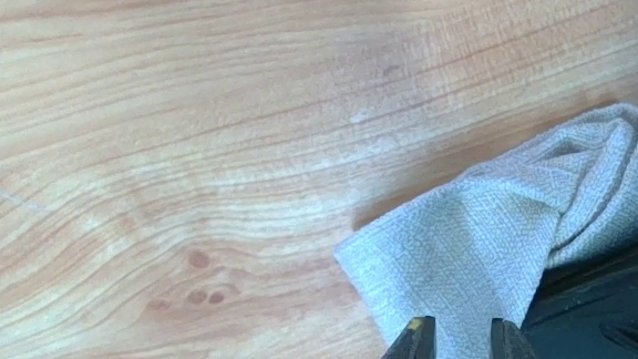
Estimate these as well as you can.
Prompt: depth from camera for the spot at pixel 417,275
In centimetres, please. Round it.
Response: 16 cm.

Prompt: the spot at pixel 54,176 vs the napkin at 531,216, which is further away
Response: The spot at pixel 54,176.

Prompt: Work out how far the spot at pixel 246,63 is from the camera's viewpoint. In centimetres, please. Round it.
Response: 18 cm.

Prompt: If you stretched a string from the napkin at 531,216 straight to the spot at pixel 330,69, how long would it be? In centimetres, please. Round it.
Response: 6 cm.

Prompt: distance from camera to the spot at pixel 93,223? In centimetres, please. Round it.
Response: 21 cm.

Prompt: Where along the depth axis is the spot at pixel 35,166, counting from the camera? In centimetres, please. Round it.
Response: 21 cm.

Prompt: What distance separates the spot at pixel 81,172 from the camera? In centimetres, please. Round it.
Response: 20 cm.

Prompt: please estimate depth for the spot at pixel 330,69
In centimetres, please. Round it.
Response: 18 cm.

